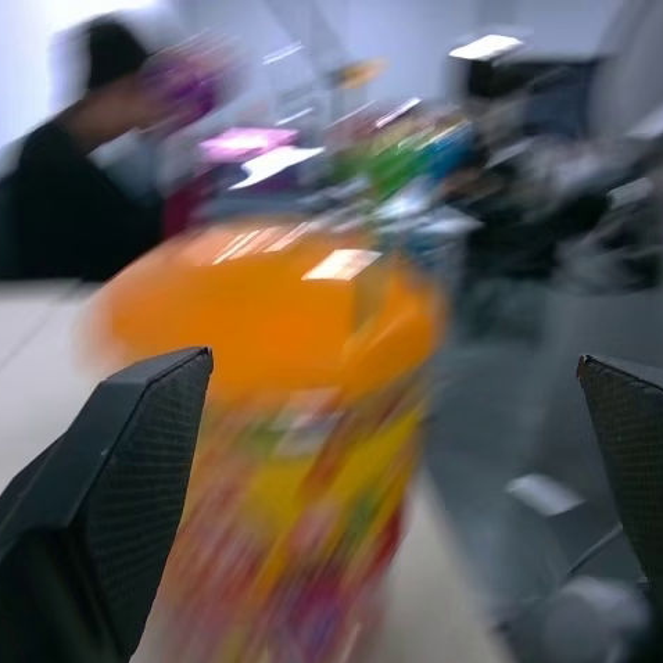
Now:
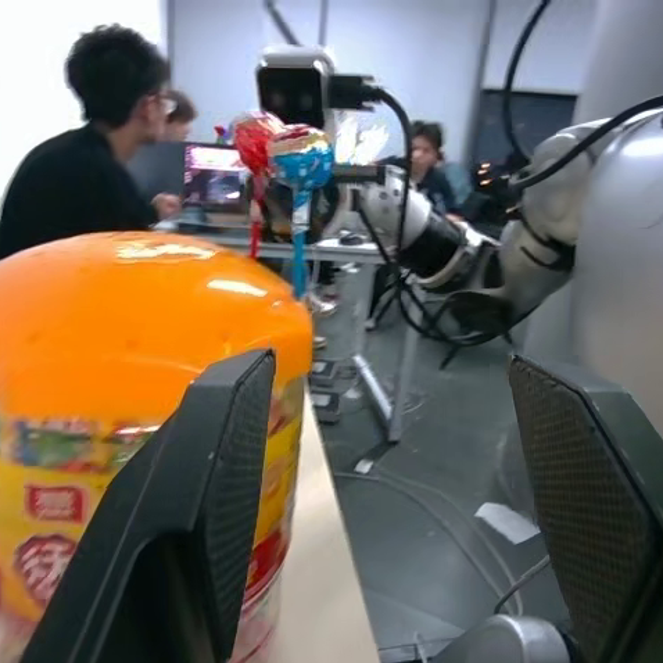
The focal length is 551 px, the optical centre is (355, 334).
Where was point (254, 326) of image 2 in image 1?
[396, 321]
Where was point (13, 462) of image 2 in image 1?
hidden
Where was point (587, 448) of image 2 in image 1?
on the gripper
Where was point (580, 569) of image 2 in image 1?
on the gripper
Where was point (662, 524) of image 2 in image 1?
on the gripper
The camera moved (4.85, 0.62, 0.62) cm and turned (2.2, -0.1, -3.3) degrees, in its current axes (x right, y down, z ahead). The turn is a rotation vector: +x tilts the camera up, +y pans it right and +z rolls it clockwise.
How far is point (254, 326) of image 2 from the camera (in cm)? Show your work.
In image 1: (396, 321)
Lens distortion: small
Corrected for the turn = (396, 321) rotated by (-2.2, 0.1, 3.3) degrees = (397, 345)
Shift in x = 397 − 254 = 143 px
Pixels from centre = 397 − 355 = 42 px
Depth = (focal length × move right − pixels from centre × move ahead) / shift = (551 × 4.85 − 42 × 0.62) / 143 = (2672.35 − 26.04) / 143 = 2646.31 / 143 = 18.5 cm
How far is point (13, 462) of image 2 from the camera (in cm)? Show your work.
In image 1: hidden, so can't triangulate
Depth ≈ 16.6 cm
